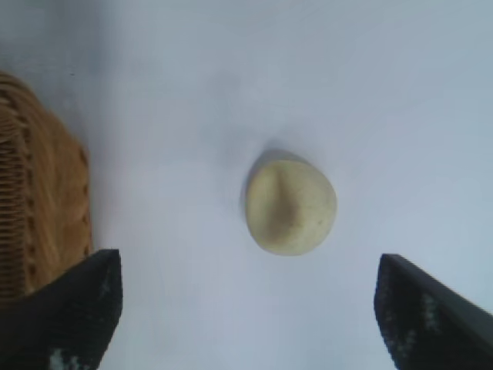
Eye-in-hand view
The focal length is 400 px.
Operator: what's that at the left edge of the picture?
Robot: a brown woven basket
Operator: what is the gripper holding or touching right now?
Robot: it isn't holding anything, its dark fingers are apart with nothing between them.
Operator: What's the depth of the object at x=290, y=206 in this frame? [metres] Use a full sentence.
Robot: The object at x=290, y=206 lies at roughly 0.273 metres from the camera.
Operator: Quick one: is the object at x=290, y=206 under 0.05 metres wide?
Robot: nope
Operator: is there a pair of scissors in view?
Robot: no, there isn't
